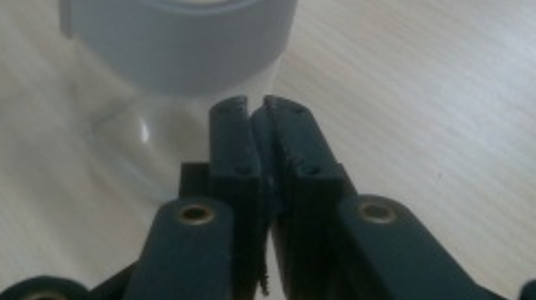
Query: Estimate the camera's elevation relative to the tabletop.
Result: It's 182 mm up.
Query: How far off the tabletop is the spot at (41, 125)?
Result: Its height is 0 mm.
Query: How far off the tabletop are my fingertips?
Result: The tips are 100 mm up.
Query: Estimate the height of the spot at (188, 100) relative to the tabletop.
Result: Its height is 66 mm.
